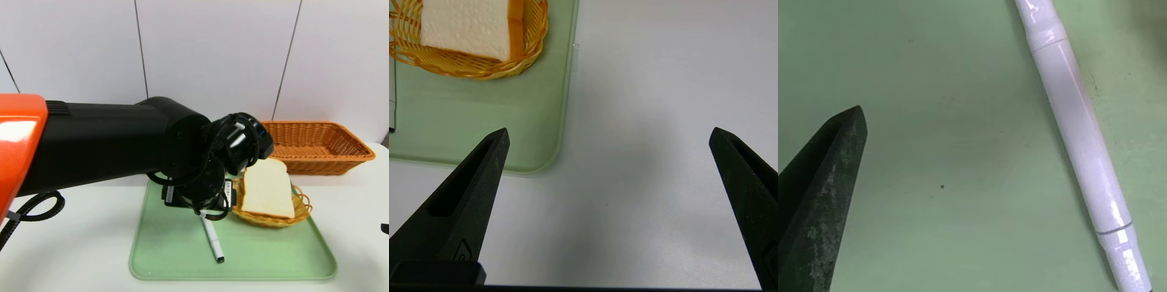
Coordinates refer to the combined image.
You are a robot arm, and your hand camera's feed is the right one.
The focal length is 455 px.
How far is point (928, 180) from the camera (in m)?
0.202
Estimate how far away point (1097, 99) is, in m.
0.194
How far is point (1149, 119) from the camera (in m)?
0.195
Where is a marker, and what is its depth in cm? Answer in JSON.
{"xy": [1078, 123], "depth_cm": 18.2}
